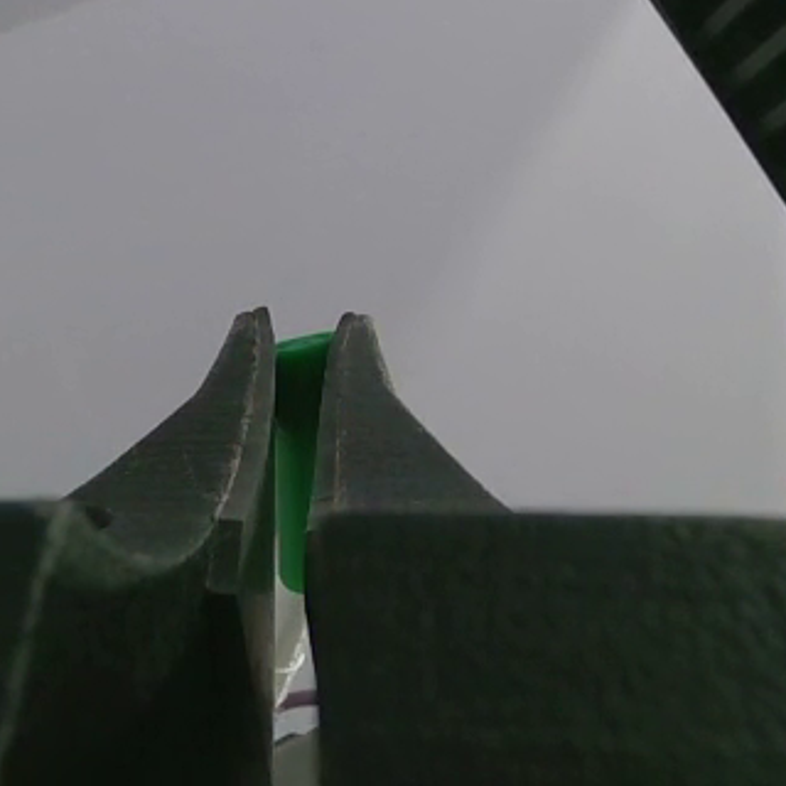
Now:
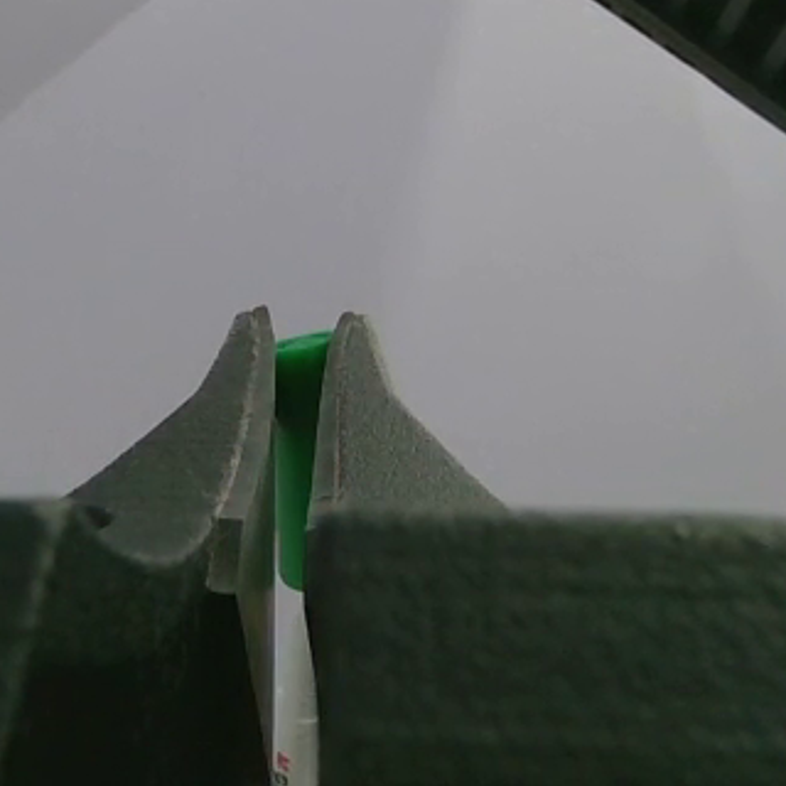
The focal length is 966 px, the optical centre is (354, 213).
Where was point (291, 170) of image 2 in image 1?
[373, 156]
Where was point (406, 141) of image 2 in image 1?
[494, 170]
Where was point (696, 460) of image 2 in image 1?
hidden
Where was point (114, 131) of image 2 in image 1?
[211, 48]
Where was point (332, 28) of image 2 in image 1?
[460, 29]
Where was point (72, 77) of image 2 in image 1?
out of view
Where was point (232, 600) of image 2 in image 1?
on the gripper
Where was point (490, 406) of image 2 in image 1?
[485, 459]
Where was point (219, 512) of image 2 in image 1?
on the gripper
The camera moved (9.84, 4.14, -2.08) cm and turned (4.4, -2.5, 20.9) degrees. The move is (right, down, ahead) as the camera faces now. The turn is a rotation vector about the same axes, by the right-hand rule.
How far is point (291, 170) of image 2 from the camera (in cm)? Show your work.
Match in image 1: (373, 156)
Lens distortion: small
Corrected for the turn = (373, 156) rotated by (-4.4, 2.5, -20.9) degrees = (406, 218)
Parallax in x = 406 - 291 = 115 px
Pixels from centre = 406 - 354 = 52 px
Depth = (focal length · move right - pixels from centre · move ahead) / parallax = (966 · 9.84 - 52 · (-2.08)) / 115 = (9505.44 - (-108.16)) / 115 = 9613.6 / 115 = 83.6 cm
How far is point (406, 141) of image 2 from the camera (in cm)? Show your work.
Match in image 1: (494, 170)
Lens distortion: small
Corrected for the turn = (494, 170) rotated by (-4.4, 2.5, -20.9) degrees = (525, 188)
Parallax in x = 525 - 406 = 119 px
Pixels from centre = 525 - 354 = 171 px
Depth = (focal length · move right - pixels from centre · move ahead) / parallax = (966 · 9.84 - 171 · (-2.08)) / 119 = (9505.44 - (-355.68)) / 119 = 9861.12 / 119 = 82.9 cm
